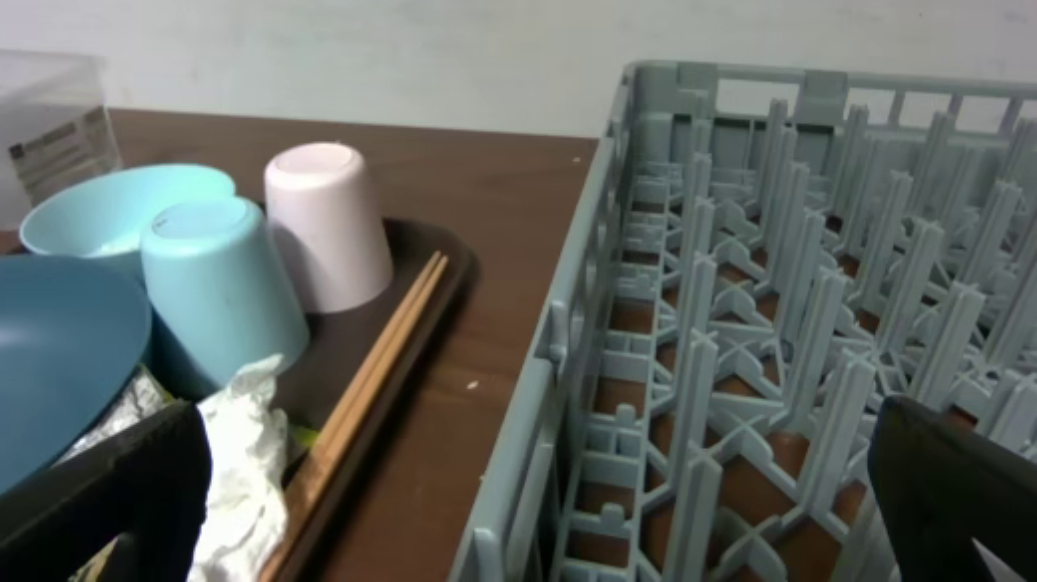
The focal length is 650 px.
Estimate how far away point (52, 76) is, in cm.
46.0
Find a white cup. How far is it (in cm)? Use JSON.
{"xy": [320, 196], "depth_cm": 35.7}
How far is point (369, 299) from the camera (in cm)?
39.3
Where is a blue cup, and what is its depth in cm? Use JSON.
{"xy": [218, 284], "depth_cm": 30.7}
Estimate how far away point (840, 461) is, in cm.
24.4
